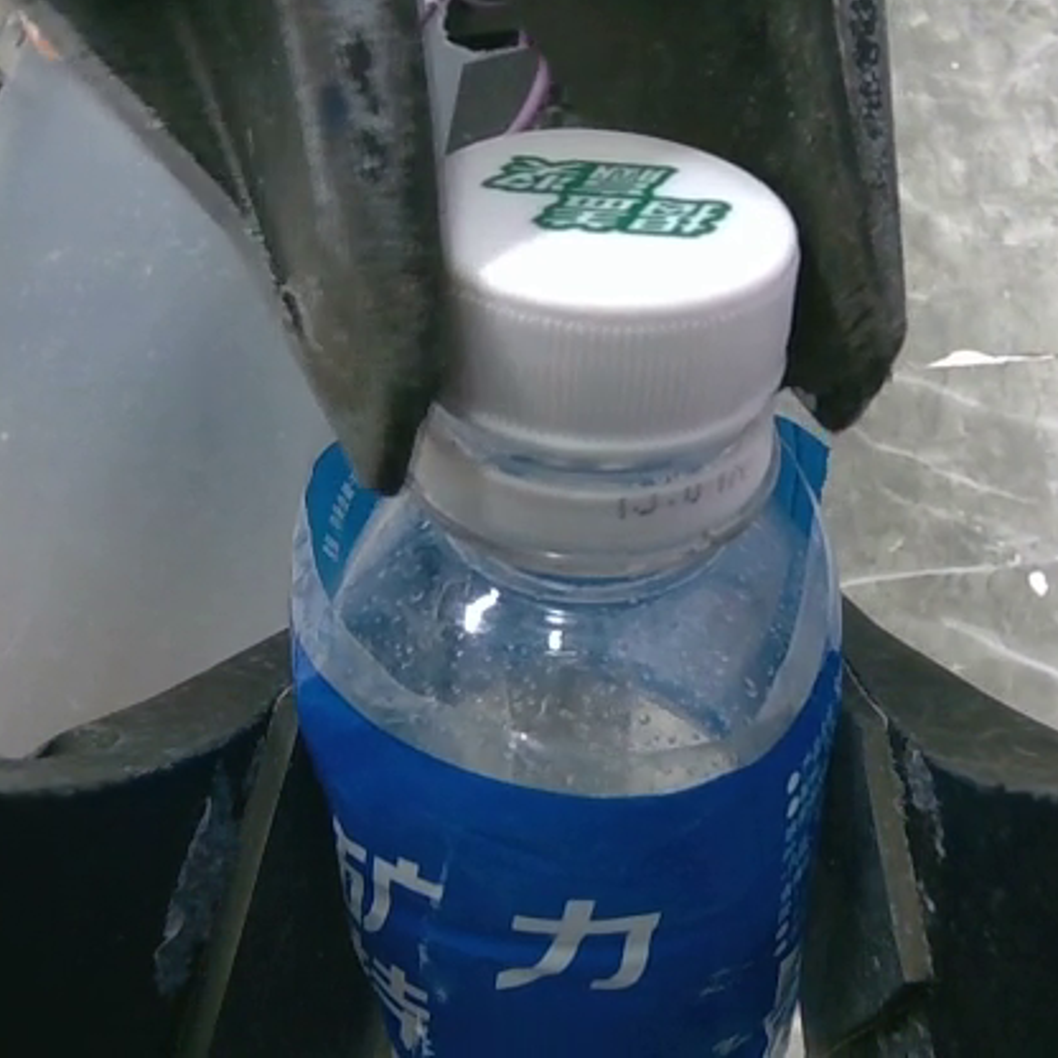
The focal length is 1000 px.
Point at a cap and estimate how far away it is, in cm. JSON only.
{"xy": [621, 263], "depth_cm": 6.5}
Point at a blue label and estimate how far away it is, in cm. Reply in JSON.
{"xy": [530, 919], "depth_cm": 7.7}
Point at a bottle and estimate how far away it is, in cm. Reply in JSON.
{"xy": [570, 670], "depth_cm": 7.6}
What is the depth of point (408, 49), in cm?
6.0
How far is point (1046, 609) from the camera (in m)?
0.315
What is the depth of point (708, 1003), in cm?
8.6
